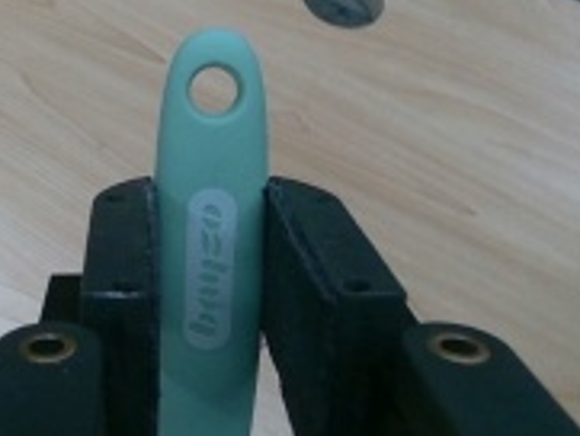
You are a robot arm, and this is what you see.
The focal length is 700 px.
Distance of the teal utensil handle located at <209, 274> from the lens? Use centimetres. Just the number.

10.1

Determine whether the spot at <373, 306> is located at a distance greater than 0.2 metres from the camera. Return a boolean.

false

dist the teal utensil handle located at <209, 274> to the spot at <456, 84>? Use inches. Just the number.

13.2

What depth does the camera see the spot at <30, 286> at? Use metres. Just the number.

0.292

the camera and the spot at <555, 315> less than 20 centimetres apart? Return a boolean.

false

